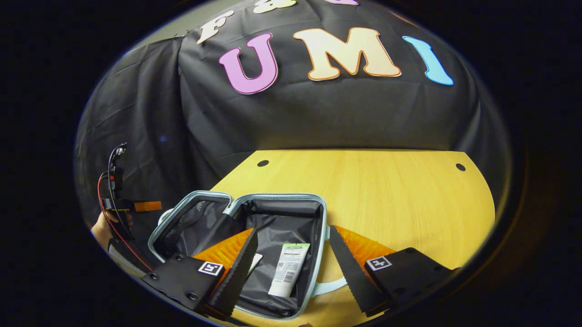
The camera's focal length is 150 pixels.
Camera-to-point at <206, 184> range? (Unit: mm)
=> approximately 921mm
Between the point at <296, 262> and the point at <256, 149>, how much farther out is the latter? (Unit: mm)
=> approximately 524mm
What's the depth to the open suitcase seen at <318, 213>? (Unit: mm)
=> approximately 299mm
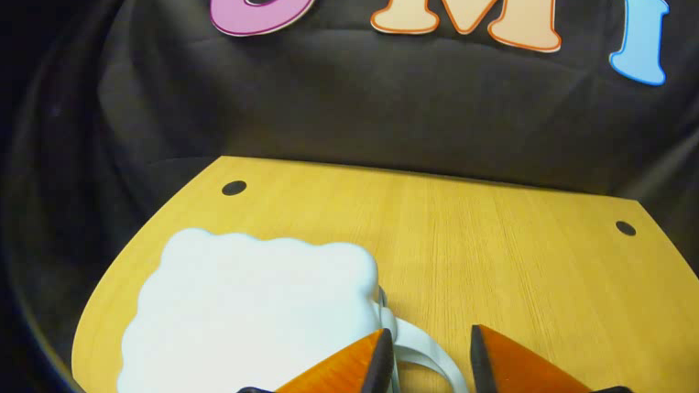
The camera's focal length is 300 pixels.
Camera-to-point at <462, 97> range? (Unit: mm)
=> approximately 487mm
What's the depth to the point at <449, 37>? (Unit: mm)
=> approximately 414mm
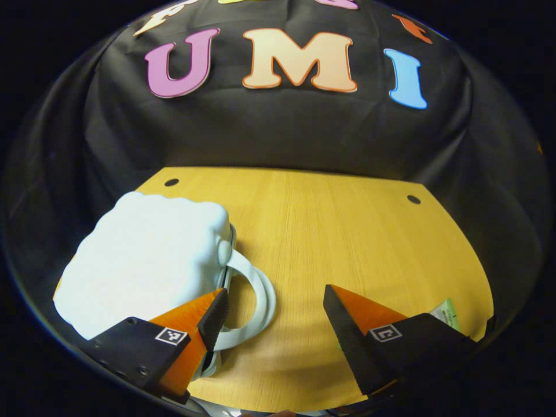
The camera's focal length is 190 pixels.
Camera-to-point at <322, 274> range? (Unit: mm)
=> approximately 318mm
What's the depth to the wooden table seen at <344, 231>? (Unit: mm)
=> approximately 407mm
